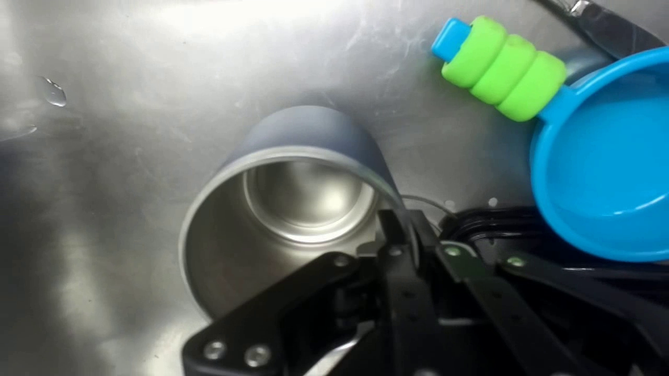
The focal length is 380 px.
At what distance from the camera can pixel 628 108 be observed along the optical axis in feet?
0.771

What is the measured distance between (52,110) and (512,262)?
29.1 cm

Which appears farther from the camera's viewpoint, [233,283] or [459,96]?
[459,96]

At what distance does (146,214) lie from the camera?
0.283 meters

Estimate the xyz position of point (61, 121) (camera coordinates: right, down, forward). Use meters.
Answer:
(-0.184, -0.046, 0.260)

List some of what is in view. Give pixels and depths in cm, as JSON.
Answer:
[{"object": "cup", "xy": [293, 208], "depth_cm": 23.2}, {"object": "utensil", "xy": [617, 31], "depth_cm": 21.5}, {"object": "blue pan", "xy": [621, 157], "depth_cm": 24.7}]

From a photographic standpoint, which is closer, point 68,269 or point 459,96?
point 459,96

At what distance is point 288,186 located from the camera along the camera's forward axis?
22.9cm

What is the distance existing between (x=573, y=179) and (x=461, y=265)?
0.597 feet

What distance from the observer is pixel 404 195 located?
0.876ft

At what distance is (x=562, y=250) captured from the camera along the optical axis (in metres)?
0.249

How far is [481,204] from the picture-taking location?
0.268 m

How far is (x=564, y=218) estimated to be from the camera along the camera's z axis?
23.2 centimetres

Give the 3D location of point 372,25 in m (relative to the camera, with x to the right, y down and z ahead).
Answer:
(0.023, -0.098, 0.228)

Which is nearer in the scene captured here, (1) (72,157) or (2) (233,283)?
(2) (233,283)

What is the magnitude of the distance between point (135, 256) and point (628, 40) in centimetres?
35.6

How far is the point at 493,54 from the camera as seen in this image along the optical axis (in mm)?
190

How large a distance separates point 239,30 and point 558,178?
0.225 m
